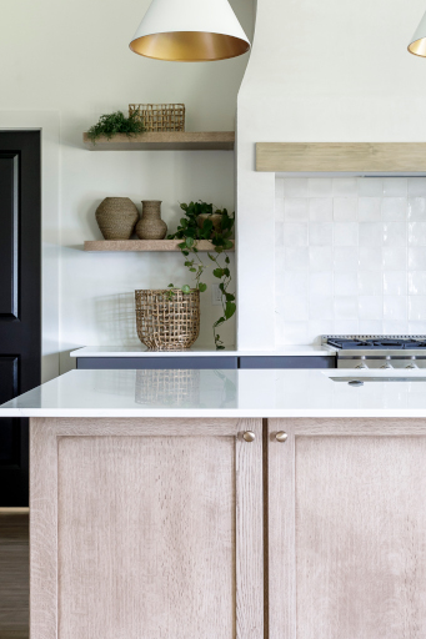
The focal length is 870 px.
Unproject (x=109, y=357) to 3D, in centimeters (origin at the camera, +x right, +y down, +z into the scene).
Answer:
(-51, 18, 425)

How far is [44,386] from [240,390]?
0.59 metres

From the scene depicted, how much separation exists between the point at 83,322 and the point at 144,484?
8.52 ft

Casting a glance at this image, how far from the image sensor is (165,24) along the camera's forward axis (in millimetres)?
2268

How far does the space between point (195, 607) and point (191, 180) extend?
9.56ft

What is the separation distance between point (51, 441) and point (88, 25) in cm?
313

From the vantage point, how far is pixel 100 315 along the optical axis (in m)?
4.75

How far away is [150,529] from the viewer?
224 cm

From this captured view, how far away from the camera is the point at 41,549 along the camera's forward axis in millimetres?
2230

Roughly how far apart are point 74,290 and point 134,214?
1.81 feet

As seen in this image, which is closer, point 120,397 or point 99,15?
point 120,397

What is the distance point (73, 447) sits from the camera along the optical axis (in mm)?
2238

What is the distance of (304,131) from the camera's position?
425cm

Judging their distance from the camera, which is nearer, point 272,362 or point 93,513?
point 93,513

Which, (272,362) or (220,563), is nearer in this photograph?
(220,563)

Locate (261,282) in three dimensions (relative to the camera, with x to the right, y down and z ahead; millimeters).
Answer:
(240, -184, 4284)

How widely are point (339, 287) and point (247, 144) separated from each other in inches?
38.2

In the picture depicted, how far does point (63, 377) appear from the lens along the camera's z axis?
2896mm

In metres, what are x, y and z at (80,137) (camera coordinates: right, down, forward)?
(-0.72, -0.99, 4.69)

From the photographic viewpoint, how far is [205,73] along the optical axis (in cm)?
470

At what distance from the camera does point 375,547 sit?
224cm
